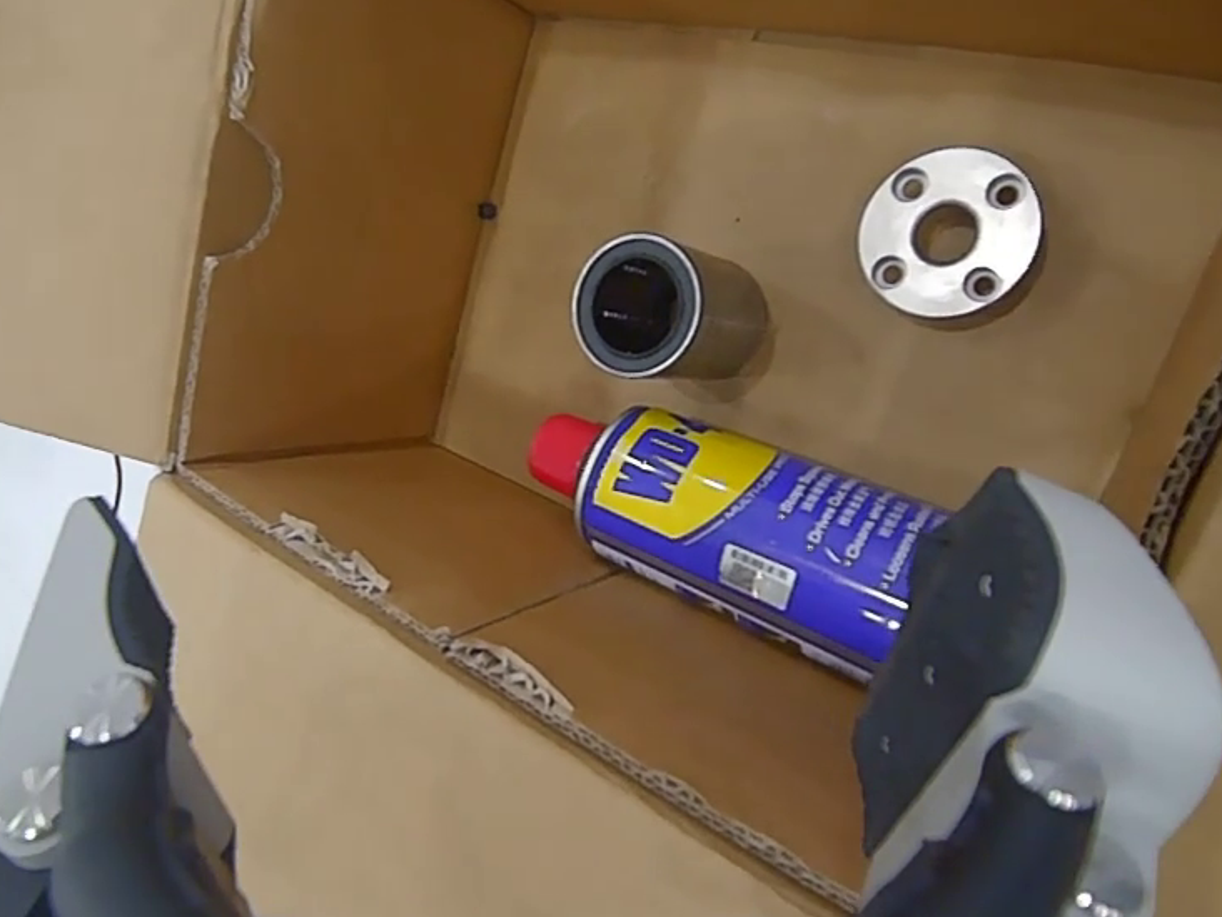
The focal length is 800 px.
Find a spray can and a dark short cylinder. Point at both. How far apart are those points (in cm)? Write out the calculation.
Spray can: pixel (740, 526), depth ~ 27.7 cm
Dark short cylinder: pixel (658, 306), depth ~ 30.2 cm
Difference in the image plane ~ 8.5 cm
Depth difference = 30.2 - 27.7 = 2.5 cm
Straight-line distance = sqrt(difference in the image plane**2 + depth difference**2) = sqrt(8.5**2 + 2.5**2) = 8.9 cm
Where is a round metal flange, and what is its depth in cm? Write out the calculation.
Position in the image: (947, 238)
Edges: (858, 233), (1042, 233)
Apparent size = 1042 - 858 = 184 px
True size ~ 5.9 cm
Distance from the camera = focal length * true size / apparent size = 800 * 5.9 / 184 = 25.7 cm
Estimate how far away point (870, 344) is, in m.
0.307
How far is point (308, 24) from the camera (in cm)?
28.9
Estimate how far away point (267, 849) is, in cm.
27.4
